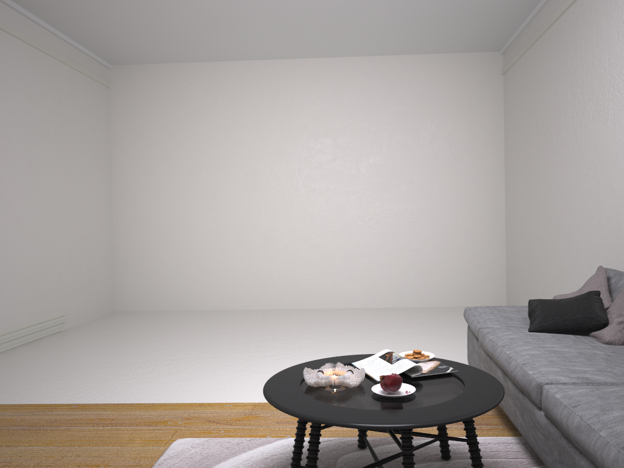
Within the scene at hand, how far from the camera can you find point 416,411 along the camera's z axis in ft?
5.95

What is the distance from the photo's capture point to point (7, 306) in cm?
491

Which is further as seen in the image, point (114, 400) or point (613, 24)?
point (613, 24)

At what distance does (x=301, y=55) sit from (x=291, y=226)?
7.10 ft

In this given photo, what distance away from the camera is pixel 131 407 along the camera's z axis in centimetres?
324

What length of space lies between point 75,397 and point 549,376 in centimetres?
290

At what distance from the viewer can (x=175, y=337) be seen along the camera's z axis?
532 cm

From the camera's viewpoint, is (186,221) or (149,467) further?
(186,221)

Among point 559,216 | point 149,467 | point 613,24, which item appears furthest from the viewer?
point 559,216

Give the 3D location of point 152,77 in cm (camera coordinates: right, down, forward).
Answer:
(-236, -204, 700)

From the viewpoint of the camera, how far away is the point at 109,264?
6.96 m

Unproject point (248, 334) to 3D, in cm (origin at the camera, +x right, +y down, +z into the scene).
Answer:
(-84, 100, 539)

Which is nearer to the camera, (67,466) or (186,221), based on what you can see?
(67,466)

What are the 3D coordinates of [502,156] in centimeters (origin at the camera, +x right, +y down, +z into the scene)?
(213, -99, 682)

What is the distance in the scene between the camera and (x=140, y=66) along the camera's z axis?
7006mm

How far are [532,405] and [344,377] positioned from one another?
82 cm

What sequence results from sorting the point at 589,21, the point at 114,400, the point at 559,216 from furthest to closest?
the point at 559,216 > the point at 589,21 > the point at 114,400

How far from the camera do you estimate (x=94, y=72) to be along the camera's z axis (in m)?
6.65

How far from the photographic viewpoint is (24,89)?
5.22 m

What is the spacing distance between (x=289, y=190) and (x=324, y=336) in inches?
92.7

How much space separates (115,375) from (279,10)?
3.69 metres

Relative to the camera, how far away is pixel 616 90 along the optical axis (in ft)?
12.7

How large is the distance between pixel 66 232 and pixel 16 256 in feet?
2.96
